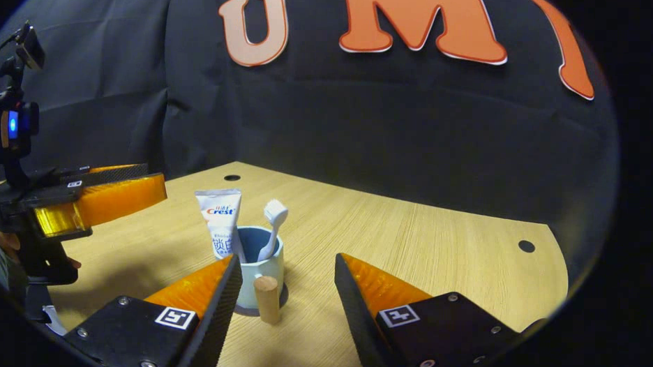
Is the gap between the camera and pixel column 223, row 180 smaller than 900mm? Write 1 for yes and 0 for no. 1
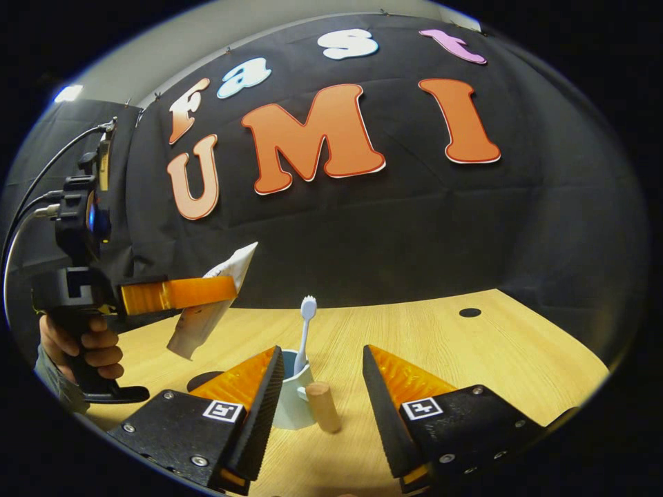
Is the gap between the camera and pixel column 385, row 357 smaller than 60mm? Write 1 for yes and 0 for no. 0
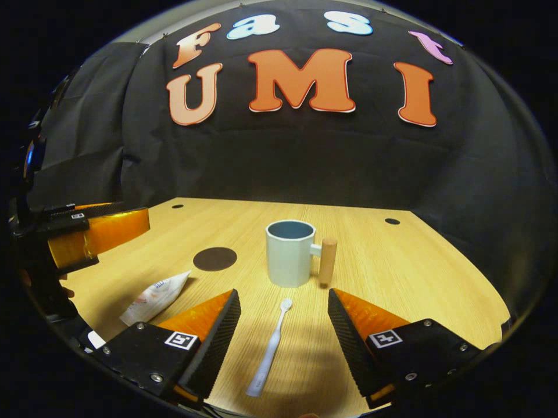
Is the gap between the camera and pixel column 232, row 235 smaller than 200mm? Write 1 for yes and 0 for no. 0
